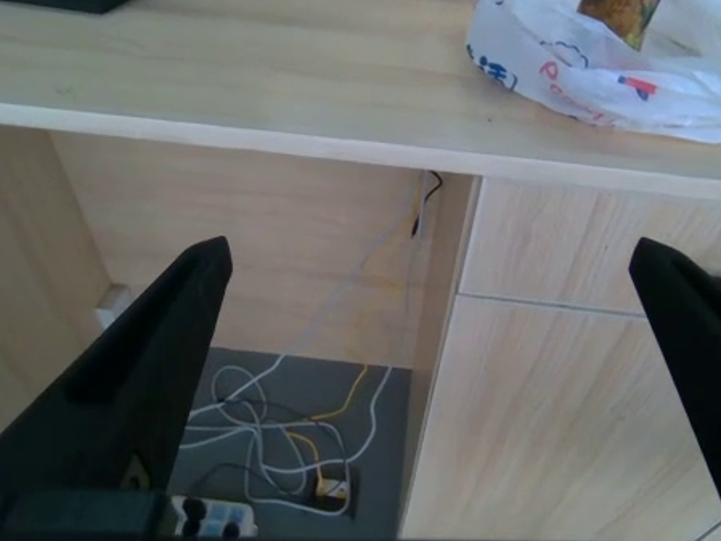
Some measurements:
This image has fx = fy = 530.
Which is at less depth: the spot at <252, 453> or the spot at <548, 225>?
The spot at <548, 225>.

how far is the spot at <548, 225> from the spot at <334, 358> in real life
982 millimeters.

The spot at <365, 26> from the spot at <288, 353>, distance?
937 millimeters.

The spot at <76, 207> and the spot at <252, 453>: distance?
627 millimeters.

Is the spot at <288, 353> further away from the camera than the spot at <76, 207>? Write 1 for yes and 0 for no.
1

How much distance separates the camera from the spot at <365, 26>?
556 millimeters.

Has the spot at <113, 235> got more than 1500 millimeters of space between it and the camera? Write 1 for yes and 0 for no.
0

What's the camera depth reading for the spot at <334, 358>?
1338 millimeters.

